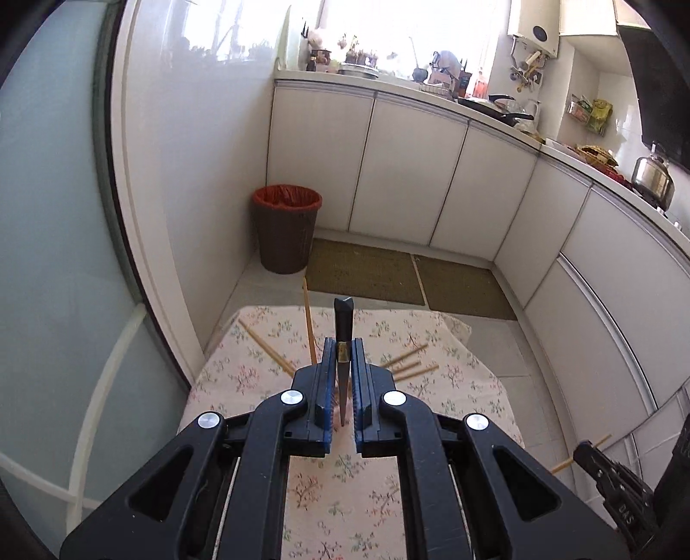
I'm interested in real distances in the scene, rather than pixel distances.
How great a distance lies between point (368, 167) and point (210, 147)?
0.674m

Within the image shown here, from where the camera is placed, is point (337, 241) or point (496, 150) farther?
point (337, 241)

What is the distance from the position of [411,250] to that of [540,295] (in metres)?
0.673

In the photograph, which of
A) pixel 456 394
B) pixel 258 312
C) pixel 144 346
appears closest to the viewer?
pixel 144 346

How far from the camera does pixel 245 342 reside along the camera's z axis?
1.557 feet

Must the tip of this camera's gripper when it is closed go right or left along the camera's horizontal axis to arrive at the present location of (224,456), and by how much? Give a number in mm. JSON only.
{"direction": "left", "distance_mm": 36}

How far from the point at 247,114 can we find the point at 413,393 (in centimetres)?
89.5

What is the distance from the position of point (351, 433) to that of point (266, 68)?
1081 millimetres

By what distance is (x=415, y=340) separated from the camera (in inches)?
21.40

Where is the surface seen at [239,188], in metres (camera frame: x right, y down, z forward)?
(-0.356, -0.314, 0.807)

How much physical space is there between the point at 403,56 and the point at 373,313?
1551 millimetres

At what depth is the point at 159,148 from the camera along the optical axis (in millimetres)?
352

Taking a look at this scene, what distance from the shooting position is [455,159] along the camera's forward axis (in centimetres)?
98.3

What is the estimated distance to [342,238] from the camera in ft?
4.196

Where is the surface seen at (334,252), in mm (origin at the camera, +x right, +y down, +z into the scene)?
(-47, -137, 1233)

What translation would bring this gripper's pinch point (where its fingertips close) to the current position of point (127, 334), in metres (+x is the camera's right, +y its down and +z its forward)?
(-0.257, 0.028, 0.100)

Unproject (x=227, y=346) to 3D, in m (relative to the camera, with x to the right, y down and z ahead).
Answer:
(-0.221, 0.122, 0.457)

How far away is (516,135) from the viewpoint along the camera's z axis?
2.814ft

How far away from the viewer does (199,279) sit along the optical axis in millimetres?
641

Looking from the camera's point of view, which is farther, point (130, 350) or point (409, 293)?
point (409, 293)

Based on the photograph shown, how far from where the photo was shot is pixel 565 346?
709 millimetres

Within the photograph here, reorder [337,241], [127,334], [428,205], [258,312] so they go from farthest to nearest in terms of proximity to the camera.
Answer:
[337,241], [428,205], [258,312], [127,334]

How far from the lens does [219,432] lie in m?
0.062

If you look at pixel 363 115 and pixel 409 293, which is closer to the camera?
pixel 363 115

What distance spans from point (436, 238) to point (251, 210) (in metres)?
0.863

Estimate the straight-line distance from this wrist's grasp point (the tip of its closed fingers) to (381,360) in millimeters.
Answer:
387

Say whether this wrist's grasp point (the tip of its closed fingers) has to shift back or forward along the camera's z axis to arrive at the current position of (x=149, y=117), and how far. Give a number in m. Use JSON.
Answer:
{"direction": "forward", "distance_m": 0.053}
